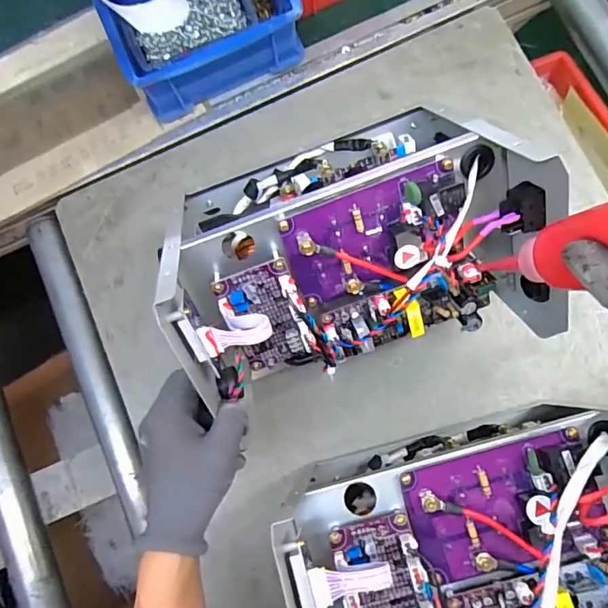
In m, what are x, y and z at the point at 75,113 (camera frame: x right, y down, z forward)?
(-0.294, -0.245, 0.617)

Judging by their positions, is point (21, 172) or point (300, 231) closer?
point (300, 231)

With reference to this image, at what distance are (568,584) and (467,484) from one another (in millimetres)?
88

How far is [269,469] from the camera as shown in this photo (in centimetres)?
53.2

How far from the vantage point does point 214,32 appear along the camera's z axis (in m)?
0.562

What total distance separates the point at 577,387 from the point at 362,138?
0.353m

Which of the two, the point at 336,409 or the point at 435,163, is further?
the point at 336,409

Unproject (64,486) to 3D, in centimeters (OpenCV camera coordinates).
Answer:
(-37.9, 28.8, 75.9)

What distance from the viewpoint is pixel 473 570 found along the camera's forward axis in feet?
1.149

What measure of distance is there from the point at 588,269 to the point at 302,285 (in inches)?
8.24

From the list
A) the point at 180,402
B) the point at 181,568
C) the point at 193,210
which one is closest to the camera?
the point at 181,568

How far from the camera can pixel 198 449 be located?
334mm

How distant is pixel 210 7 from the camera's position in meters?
0.565

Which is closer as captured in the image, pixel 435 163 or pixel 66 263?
pixel 435 163

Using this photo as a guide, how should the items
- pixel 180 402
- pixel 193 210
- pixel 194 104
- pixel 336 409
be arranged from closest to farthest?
pixel 180 402 → pixel 193 210 → pixel 336 409 → pixel 194 104

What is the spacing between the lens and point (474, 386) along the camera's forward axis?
1.716 feet

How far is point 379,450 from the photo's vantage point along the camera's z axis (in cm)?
49.3

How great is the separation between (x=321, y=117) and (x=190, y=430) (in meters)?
0.412

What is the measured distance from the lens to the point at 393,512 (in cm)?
36.8

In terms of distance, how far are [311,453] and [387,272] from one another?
244mm

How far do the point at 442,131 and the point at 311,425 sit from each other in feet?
1.103

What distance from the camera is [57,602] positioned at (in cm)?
53.9

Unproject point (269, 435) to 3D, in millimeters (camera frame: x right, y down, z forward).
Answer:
(-39, 149, 543)
